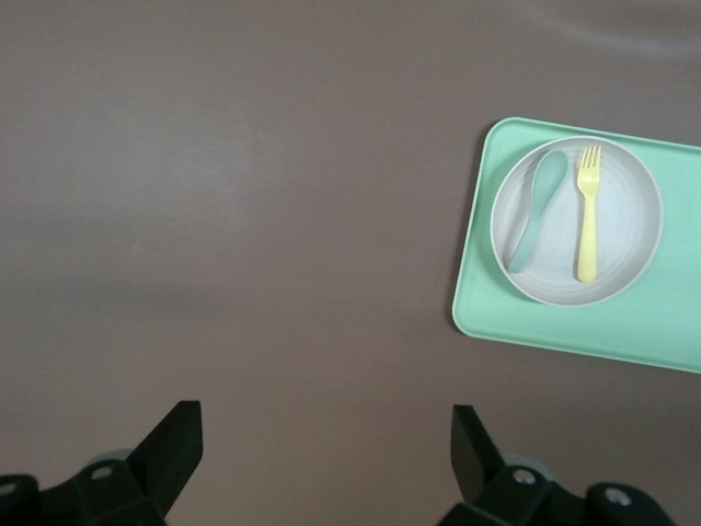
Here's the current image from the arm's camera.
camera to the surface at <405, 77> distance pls 50.0 cm.
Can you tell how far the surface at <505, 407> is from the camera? 54.9 cm.
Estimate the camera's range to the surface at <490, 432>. 55.4 cm.
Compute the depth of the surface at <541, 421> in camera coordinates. 55.1 cm.
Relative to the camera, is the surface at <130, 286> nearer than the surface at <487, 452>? No.
